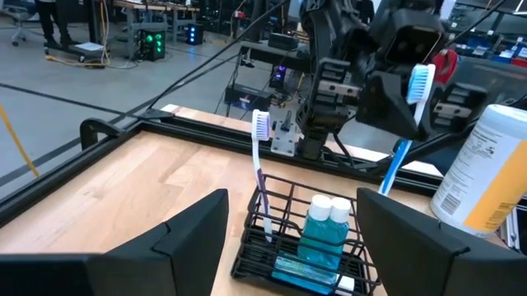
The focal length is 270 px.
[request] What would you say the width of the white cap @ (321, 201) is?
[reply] About 0.9 inches
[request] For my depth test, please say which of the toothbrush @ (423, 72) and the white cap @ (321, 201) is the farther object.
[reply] The white cap
